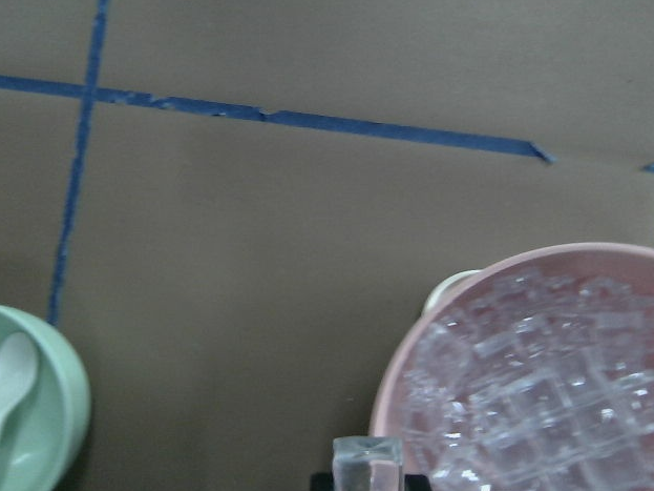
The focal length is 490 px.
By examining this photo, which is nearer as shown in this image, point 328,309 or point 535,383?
point 535,383

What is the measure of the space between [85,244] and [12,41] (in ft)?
0.534

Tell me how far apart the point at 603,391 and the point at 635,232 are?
11.8cm

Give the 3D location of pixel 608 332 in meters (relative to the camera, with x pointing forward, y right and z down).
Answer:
(0.251, 0.146, 0.045)

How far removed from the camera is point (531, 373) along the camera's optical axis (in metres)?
0.254

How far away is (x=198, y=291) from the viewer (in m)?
0.337

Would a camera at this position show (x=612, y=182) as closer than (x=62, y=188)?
Yes

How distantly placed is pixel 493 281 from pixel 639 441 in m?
0.110

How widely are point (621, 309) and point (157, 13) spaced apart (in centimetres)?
35.2

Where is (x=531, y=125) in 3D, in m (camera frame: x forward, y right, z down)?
(0.319, 0.135, -0.079)

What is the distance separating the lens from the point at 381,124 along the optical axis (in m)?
0.329

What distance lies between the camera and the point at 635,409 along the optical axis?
0.808 ft

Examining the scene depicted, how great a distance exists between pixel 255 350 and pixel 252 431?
54 mm

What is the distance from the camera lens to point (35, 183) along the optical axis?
0.351 metres

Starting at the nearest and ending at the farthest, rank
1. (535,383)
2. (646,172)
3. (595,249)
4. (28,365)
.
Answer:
(595,249)
(535,383)
(646,172)
(28,365)

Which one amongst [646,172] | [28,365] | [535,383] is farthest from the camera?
[28,365]

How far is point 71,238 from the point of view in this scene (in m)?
0.347

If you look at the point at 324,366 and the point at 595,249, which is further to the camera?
the point at 324,366

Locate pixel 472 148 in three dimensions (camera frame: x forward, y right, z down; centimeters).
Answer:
(32.2, 9.7, -6.4)

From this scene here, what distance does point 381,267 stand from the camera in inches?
12.81

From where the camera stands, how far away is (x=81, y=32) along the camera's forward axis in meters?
0.352

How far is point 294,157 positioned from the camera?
13.13 inches
